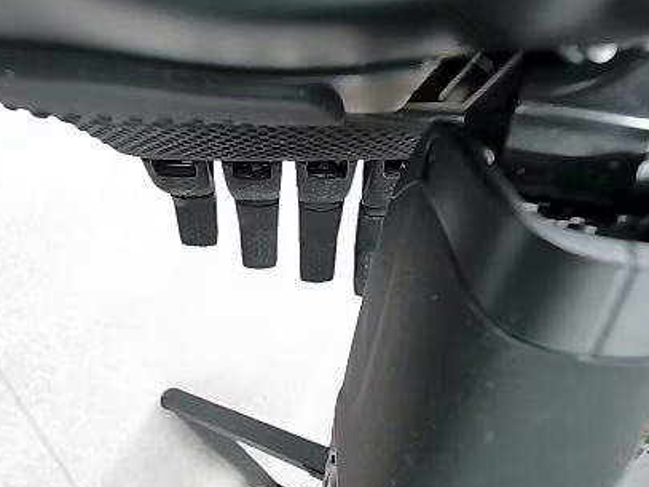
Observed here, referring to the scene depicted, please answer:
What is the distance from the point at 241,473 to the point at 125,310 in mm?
329

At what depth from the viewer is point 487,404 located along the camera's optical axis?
0.05m

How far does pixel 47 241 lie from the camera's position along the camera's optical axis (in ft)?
1.63

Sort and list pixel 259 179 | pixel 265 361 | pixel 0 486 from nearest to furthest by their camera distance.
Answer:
pixel 259 179
pixel 0 486
pixel 265 361

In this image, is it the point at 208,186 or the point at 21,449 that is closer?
the point at 208,186

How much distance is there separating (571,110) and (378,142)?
0.119ft

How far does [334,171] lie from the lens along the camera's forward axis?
12.1 centimetres

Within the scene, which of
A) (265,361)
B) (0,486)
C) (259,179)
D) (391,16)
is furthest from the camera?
(265,361)

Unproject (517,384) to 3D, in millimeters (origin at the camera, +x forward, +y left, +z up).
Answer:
(47, -19, -14)

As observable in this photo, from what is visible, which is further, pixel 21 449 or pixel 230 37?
pixel 21 449

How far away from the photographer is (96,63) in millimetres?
53

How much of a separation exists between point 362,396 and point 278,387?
0.75 m

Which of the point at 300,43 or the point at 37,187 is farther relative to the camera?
the point at 37,187

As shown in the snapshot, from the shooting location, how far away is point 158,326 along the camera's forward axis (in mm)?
601

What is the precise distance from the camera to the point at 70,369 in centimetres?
51.5

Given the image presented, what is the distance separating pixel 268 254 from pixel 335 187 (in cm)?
5.8

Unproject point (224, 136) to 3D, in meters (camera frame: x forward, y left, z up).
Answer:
(0.086, 0.017, 0.018)

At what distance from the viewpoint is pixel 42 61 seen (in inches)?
2.07

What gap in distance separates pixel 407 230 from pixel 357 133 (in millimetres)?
34

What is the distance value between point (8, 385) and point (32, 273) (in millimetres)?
119

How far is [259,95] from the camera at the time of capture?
0.187 feet

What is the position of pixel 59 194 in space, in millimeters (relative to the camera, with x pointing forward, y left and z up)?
(509, 281, 54)

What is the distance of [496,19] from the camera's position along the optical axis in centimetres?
4.6
